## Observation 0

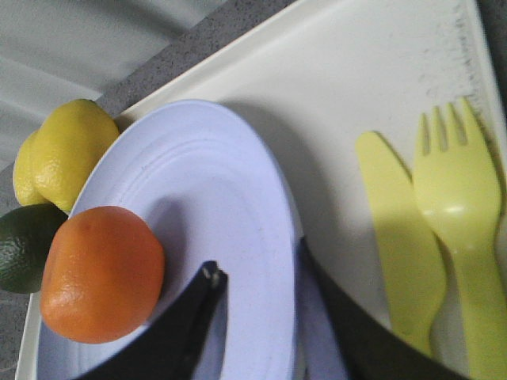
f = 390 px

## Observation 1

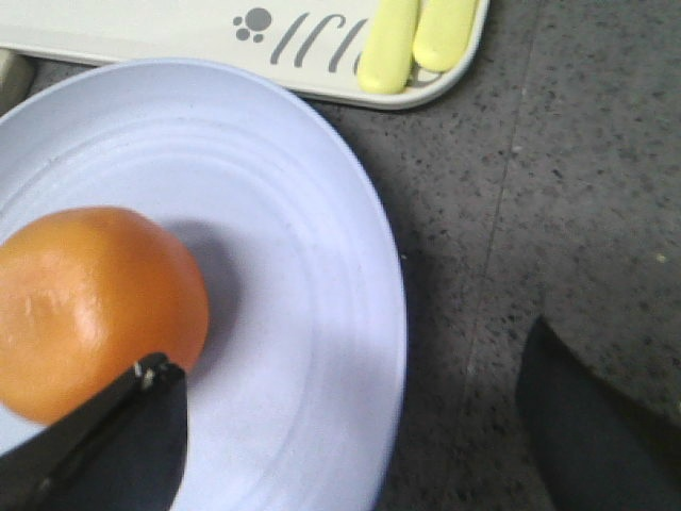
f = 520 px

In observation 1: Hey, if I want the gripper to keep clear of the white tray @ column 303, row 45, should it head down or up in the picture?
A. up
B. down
B. down

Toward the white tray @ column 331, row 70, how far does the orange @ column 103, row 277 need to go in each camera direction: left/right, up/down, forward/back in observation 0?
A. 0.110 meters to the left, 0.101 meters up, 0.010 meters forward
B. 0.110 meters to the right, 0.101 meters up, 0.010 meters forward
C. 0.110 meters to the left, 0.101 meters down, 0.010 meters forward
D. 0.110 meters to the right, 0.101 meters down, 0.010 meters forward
B. 0.110 meters to the right, 0.101 meters up, 0.010 meters forward

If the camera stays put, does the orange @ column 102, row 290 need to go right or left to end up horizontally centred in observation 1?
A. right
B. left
A. right

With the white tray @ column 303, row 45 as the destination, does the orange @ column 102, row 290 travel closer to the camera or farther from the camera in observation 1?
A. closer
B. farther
B. farther

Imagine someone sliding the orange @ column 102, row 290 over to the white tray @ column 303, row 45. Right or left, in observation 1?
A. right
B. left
A. right

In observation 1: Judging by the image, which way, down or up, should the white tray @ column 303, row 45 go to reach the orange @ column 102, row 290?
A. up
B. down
B. down

